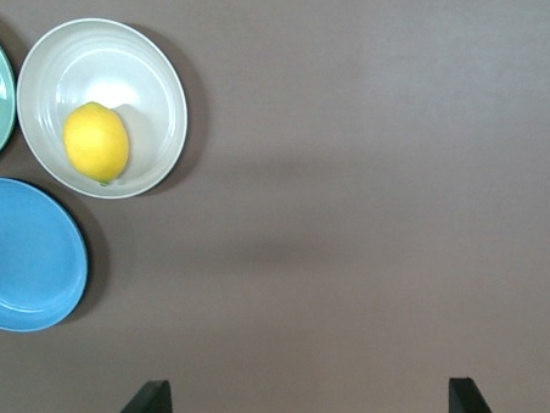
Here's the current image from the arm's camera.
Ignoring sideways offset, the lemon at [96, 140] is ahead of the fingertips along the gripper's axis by 34.0 cm.
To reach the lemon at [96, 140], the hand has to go left.
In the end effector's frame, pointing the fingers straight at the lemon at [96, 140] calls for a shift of 24.2 cm to the left and 9.8 cm up.
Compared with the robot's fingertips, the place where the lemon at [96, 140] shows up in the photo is higher.
